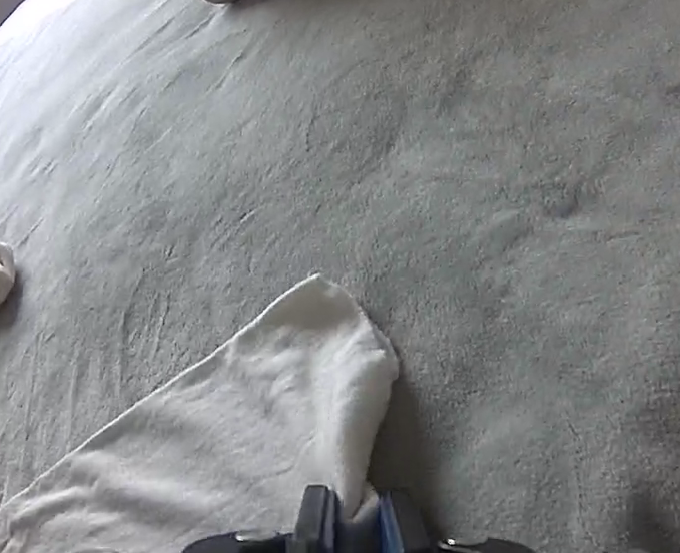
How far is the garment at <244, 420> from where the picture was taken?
It's roughly 213mm from the lens.
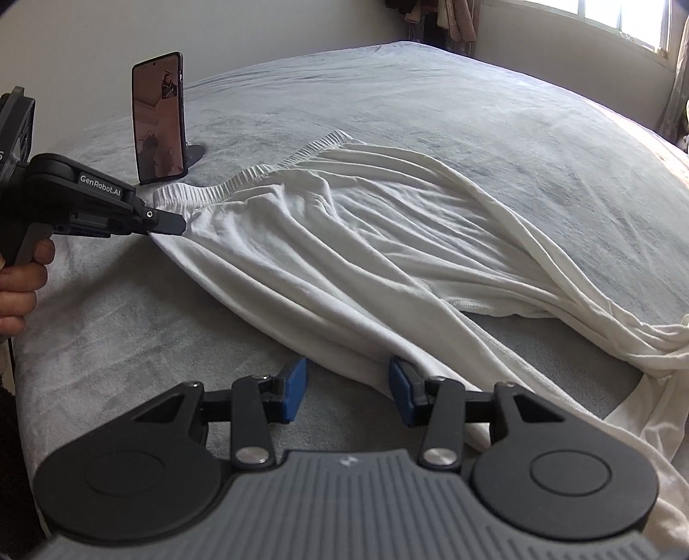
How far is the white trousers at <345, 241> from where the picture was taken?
It's roughly 219mm from the lens.
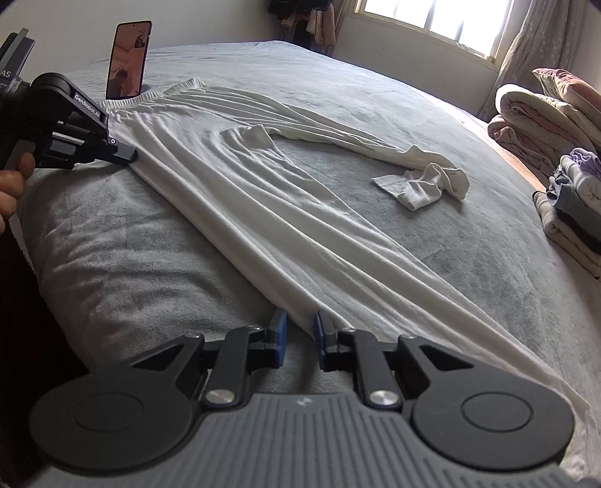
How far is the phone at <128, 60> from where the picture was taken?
It's roughly 361mm from the lens.
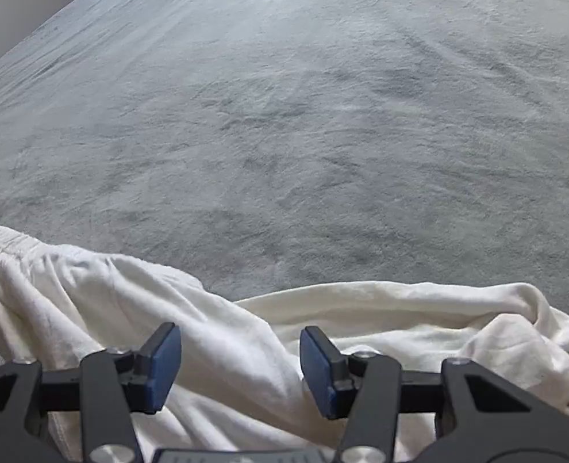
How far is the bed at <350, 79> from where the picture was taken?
It's roughly 358mm from the lens.
